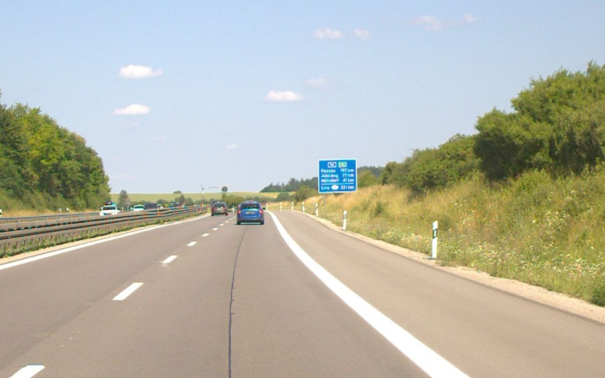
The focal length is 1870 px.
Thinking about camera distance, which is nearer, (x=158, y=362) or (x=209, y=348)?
(x=158, y=362)

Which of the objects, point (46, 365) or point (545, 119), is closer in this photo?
point (46, 365)

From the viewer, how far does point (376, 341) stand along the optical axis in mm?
20401

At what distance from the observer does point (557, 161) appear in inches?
2731

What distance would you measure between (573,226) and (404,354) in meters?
30.0

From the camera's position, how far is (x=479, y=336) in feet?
70.4

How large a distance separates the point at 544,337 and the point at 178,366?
18.7ft

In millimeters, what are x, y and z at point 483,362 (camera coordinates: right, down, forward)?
(1740, 1665, 18051)

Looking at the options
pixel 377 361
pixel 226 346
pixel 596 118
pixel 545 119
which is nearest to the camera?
pixel 377 361

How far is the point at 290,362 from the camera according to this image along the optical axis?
1776 centimetres

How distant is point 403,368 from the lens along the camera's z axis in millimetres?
17403

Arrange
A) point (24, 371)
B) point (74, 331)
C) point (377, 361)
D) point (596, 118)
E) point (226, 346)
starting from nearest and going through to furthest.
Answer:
point (24, 371) < point (377, 361) < point (226, 346) < point (74, 331) < point (596, 118)

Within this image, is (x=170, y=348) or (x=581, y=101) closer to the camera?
(x=170, y=348)

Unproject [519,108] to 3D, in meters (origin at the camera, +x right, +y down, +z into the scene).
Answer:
(8.59, -3.17, 74.57)

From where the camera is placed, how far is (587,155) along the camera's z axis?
214ft

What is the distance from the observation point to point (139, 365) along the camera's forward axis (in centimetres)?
1738

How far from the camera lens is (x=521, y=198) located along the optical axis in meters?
66.4

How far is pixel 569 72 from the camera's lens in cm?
7495

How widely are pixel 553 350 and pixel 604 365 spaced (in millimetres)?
1748

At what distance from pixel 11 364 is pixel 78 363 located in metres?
0.63

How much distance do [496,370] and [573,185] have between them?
1686 inches

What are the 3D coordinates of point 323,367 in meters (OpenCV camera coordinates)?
(0.20, 1.64, 17.33)

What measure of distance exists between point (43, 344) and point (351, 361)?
3.58m
